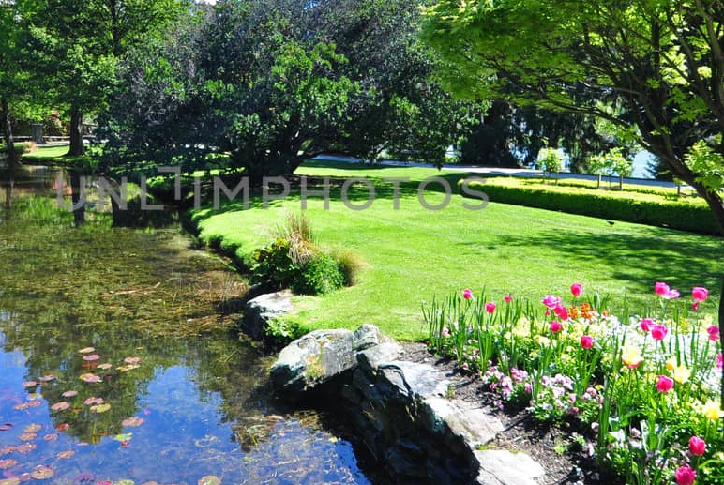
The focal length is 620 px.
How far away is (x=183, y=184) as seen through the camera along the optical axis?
2103 centimetres

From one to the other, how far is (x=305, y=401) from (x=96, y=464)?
2.25 meters

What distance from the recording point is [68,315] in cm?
891

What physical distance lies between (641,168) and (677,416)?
2522 cm

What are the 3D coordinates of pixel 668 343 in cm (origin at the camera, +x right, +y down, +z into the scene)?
(256, 83, 595)

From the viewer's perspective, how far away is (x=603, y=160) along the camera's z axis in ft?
60.9

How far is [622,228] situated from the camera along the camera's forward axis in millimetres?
13888

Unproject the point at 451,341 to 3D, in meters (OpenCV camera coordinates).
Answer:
(0.84, 0.97, 6.67)

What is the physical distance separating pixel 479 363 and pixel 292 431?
1.89 metres

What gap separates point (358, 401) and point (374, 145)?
14321 millimetres

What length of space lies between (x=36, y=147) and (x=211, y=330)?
48.7 meters

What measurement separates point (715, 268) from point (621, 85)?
602 centimetres

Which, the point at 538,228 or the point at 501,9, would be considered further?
the point at 538,228

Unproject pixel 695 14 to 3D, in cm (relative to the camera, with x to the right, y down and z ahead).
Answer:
(232, -165, 471)

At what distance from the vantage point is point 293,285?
9528mm

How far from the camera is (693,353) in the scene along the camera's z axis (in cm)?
518

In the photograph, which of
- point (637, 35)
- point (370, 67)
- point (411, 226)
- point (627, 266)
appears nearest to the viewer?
point (637, 35)

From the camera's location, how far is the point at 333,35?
19468mm

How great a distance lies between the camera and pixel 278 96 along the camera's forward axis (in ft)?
56.7

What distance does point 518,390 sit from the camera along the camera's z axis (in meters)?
5.63

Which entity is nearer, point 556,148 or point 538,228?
point 538,228

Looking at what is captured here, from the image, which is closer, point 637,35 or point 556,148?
point 637,35

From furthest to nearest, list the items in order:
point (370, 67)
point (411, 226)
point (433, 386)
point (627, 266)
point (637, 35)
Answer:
point (370, 67) → point (411, 226) → point (627, 266) → point (433, 386) → point (637, 35)
